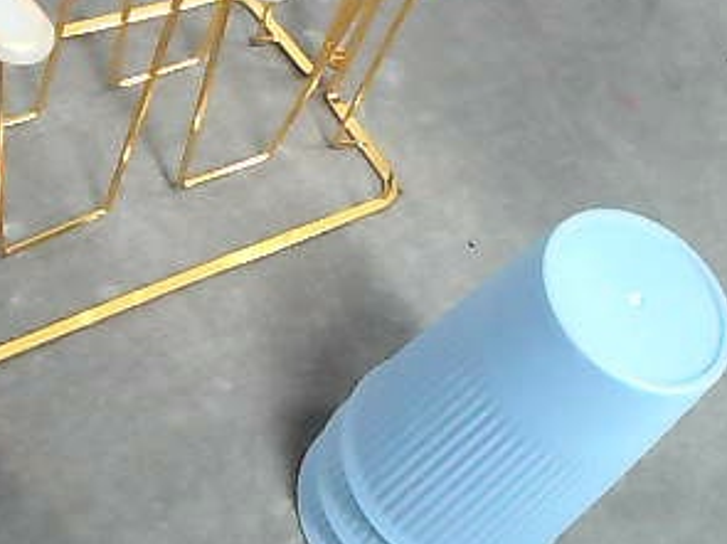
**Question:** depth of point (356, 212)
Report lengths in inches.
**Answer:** 19.0in

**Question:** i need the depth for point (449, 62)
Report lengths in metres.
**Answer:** 0.562m

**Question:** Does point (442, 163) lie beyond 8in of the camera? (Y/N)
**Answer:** Y

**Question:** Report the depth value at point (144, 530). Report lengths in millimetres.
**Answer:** 369mm

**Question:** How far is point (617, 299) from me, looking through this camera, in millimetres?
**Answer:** 289mm

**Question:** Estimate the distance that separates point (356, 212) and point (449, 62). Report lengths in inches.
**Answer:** 4.7in

